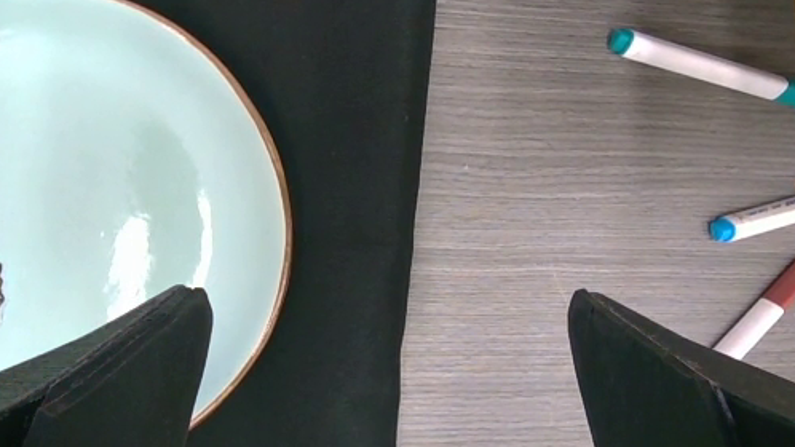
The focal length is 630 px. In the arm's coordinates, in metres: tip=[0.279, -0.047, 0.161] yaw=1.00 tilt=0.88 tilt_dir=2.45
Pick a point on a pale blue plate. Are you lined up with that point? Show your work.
Pale blue plate: at (101, 163)
Going straight down, the gripper lands at: (350, 261)
Error right in the picture ≈ -0.105 m
Error up in the picture ≈ 0.043 m
Picture right, in the arm's axes = (cos(yaw), sin(yaw)) = (cos(1.00), sin(1.00)) = (0.540, 0.841)
Picture up, in the arm's axes = (-sin(yaw), cos(yaw)) = (-0.841, 0.540)
Move = error right · picture right + error up · picture up = -0.105 · (0.540, 0.841) + 0.043 · (-0.841, 0.540) = (-0.093, -0.065) m
Target = tip + move = (0.279, -0.047) + (-0.093, -0.065) = (0.186, -0.112) m
Distance to move = √((-0.093)² + (-0.065)²) = 0.113 m
Lined up (within 0.02 m)? 0.113 ≥ 0.02, so no
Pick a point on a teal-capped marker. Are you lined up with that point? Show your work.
Teal-capped marker: at (626, 43)
Going straight down, the gripper lands at: (350, 261)
Error right in the picture ≈ 0.134 m
Error up in the picture ≈ 0.103 m
Picture right, in the arm's axes = (cos(yaw), sin(yaw)) = (cos(1.00), sin(1.00)) = (0.540, 0.841)
Picture up, in the arm's axes = (-sin(yaw), cos(yaw)) = (-0.841, 0.540)
Move = error right · picture right + error up · picture up = 0.134 · (0.540, 0.841) + 0.103 · (-0.841, 0.540) = (-0.014, 0.168) m
Target = tip + move = (0.279, -0.047) + (-0.014, 0.168) = (0.265, 0.121) m
Distance to move = √((-0.014)² + 0.168²) = 0.169 m
Lined up (within 0.02 m)? 0.169 ≥ 0.02, so no
